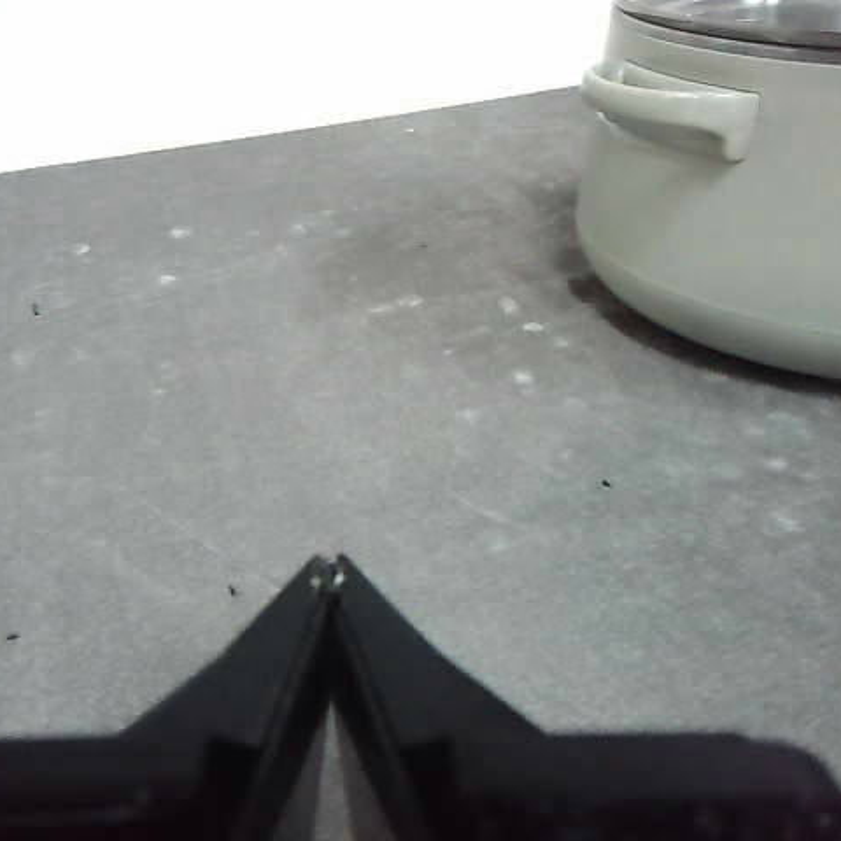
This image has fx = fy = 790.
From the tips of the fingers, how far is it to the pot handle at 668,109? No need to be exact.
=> around 25 centimeters
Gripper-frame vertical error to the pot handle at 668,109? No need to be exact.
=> up 8 centimeters
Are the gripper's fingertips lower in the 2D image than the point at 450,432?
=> yes
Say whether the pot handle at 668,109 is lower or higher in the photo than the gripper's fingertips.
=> higher
